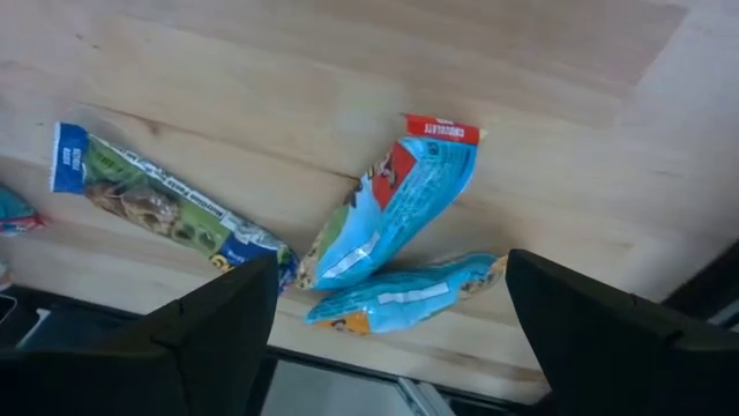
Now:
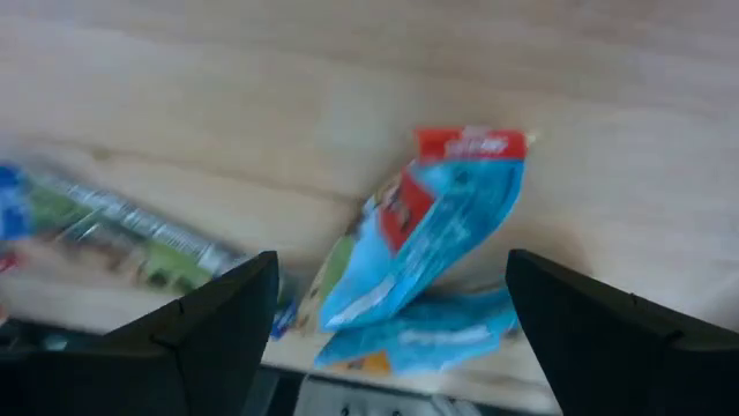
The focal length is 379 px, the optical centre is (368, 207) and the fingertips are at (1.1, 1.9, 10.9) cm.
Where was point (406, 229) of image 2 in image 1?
[392, 189]
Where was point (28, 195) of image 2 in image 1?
[91, 154]
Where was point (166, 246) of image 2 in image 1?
[197, 205]
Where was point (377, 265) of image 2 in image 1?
[366, 224]
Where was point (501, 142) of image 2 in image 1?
[463, 130]
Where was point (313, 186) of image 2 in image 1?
[320, 164]
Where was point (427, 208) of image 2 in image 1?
[408, 171]
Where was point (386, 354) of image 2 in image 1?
[366, 311]
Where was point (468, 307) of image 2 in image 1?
[434, 275]
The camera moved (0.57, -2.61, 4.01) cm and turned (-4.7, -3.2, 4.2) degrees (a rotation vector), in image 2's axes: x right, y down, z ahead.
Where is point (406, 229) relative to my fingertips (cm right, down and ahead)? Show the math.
In image 1: (392, 189)
Lens distortion: small
Without the rotation = (392, 189) rotated by (4.7, 3.2, -4.2) degrees = (411, 155)
Parallax in y = 155 - 229 = -74 px
Pixels from centre = 155 - 207 = -52 px
Depth = (focal length * move down - pixels from centre * move ahead) / parallax = (379 * (-2.61) - (-52) * 4.01) / (-74) = (-989.19 - (-208.52)) / (-74) = -780.67 / (-74) = 10.5 cm
Right of the camera = (x - centre x) * depth / focal length = (406 - 368) * 10.5 / 379 = 1.1 cm
Down from the camera = (y - centre y) * depth / focal length = (229 - 207) * 10.5 / 379 = 0.6 cm
From the fingertips = (right, down, depth) - fingertips = (1.1, 0.6, 10.5) - (1.1, 1.9, 10.9) = (0.0, -1.3, -0.4) cm
Would the fingertips close on that exact spot? maybe
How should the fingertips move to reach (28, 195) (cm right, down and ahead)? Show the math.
In image 1: (91, 154)
Lens distortion: small
Without the rotation = (91, 154) rotated by (4.7, 3.2, -4.2) degrees = (115, 144)
Parallax in x = 115 - 28 = 87 px
Pixels from centre = 115 - 368 = -253 px
Depth = (focal length * move right - pixels from centre * move ahead) / parallax = (379 * 0.57 - (-253) * 4.01) / 87 = (216.03 - (-1014.53)) / 87 = 1230.56 / 87 = 14.1 cm
Right of the camera ~ -12.8 cm
Down from the camera ~ -0.4 cm
From the fingertips = (right, down, depth) - fingertips = (-12.8, -0.4, 14.1) - (1.1, 1.9, 10.9) = (-13.9, -2.3, 3.2) cm
Would the fingertips close on that exact spot? no
